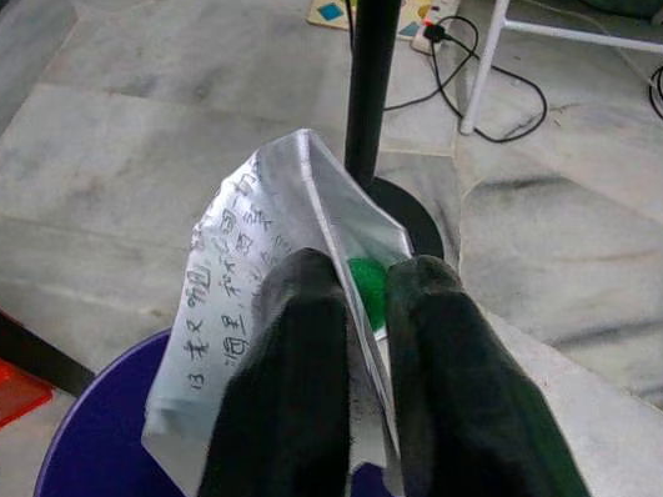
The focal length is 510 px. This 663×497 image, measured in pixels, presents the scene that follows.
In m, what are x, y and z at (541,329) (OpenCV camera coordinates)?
(0.308, 0.119, 0.757)

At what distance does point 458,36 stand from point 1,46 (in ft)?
2.949

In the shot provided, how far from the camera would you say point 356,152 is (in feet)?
1.966

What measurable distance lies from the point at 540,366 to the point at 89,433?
23.16 inches

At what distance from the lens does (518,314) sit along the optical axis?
767mm

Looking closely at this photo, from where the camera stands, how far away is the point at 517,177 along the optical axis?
2.888 ft

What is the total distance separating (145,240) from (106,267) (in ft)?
0.235

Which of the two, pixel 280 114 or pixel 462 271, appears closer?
pixel 462 271

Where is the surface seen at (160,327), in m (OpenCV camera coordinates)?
(-0.253, 0.117, 0.745)

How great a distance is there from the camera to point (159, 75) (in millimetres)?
960

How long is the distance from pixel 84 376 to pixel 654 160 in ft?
3.241

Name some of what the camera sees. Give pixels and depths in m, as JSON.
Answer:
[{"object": "crumpled silver wrapper", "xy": [211, 319], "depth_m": 0.109}]

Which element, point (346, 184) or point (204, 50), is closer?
point (346, 184)

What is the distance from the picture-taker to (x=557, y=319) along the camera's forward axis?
765 mm

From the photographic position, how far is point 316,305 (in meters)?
0.074

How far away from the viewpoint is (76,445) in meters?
0.395

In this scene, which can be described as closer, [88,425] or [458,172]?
[88,425]

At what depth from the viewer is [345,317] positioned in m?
0.074
